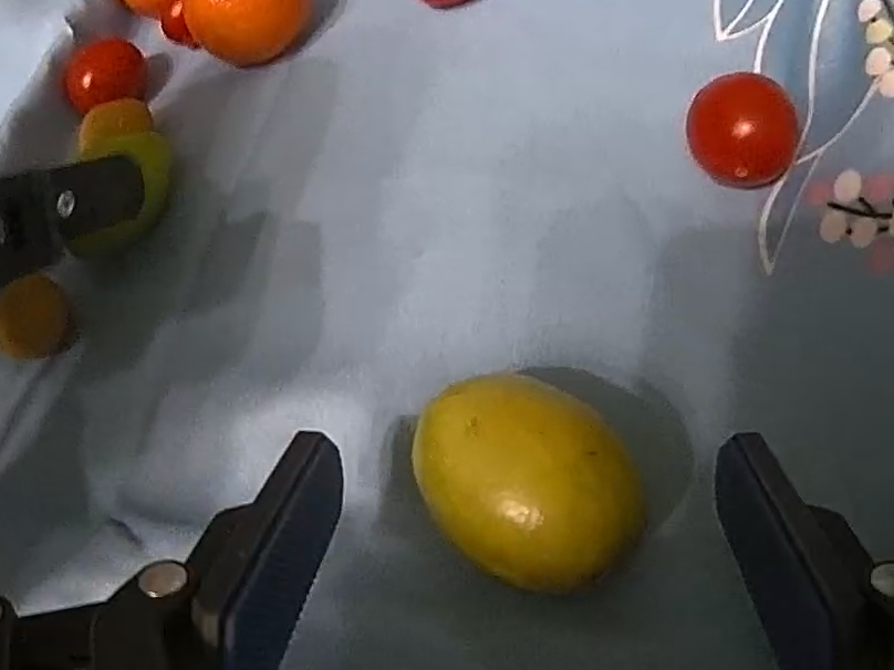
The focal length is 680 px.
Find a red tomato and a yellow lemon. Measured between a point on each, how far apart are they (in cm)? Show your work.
Red tomato: pixel (740, 129), depth ~ 14.6 cm
Yellow lemon: pixel (528, 483), depth ~ 10.5 cm
Difference in the image plane ~ 8.1 cm
Depth difference = 14.6 - 10.5 = 4.1 cm
Total distance = sqrt(difference in the image plane**2 + depth difference**2) = sqrt(8.1**2 + 4.1**2) = 9.1 cm
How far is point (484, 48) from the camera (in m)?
0.198
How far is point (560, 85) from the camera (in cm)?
18.6
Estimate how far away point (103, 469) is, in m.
0.146
